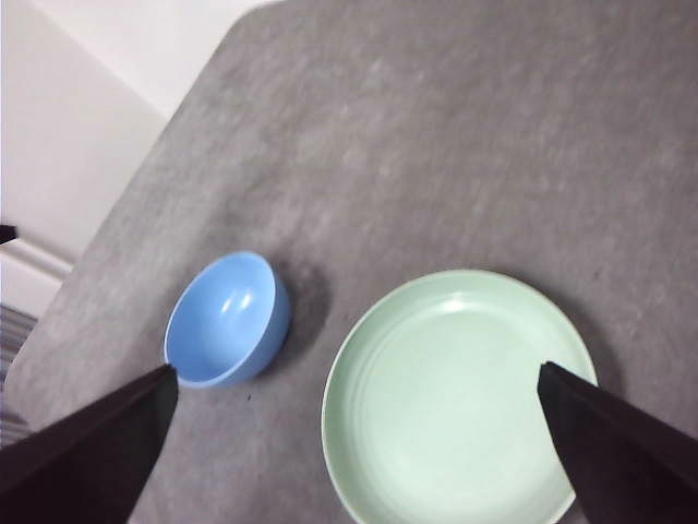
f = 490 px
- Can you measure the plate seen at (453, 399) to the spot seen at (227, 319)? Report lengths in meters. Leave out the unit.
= 0.262
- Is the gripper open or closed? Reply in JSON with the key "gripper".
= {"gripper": "open"}
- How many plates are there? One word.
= One
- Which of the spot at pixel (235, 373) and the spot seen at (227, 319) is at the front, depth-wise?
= spot at pixel (235, 373)
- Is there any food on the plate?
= No, the plate is empty.
